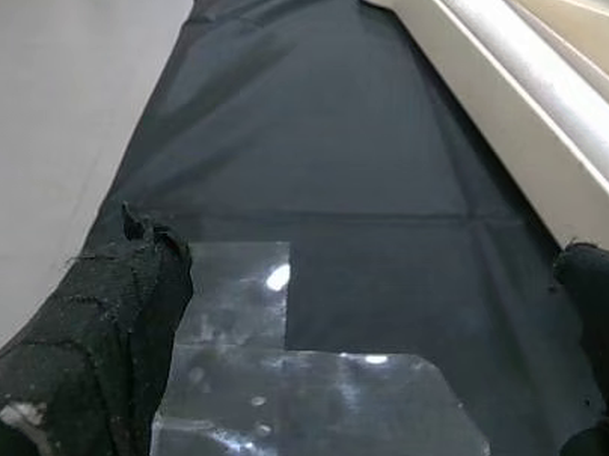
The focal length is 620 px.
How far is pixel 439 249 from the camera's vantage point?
230 mm

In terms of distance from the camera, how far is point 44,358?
67 mm

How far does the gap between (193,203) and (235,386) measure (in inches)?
3.50

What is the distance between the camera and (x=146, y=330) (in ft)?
0.277

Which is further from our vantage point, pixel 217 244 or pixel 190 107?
pixel 190 107

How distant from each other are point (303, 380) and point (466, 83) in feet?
0.647

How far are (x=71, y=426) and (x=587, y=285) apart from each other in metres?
0.073

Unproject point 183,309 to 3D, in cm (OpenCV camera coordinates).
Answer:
(-1.9, 1.3, 10.4)

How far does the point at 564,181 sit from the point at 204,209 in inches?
5.45

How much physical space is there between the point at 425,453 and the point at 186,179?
0.146 meters

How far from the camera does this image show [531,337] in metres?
0.196

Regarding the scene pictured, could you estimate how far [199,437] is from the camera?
6.50 inches

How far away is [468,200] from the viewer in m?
0.254

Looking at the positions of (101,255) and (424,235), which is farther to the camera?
(424,235)

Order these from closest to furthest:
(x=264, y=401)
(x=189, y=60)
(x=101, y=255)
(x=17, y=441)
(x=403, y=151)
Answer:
(x=17, y=441)
(x=101, y=255)
(x=264, y=401)
(x=403, y=151)
(x=189, y=60)

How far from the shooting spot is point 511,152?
0.879 ft

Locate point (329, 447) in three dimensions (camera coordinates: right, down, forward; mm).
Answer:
(7, 57, 166)

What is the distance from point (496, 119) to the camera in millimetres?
282

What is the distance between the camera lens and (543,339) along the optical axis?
196 mm

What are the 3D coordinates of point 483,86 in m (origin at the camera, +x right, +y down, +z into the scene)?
(0.089, -0.070, 0.297)

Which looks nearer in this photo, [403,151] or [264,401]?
[264,401]

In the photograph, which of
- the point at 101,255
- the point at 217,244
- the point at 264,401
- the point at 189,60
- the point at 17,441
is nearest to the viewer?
the point at 17,441

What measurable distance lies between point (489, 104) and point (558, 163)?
0.065 metres
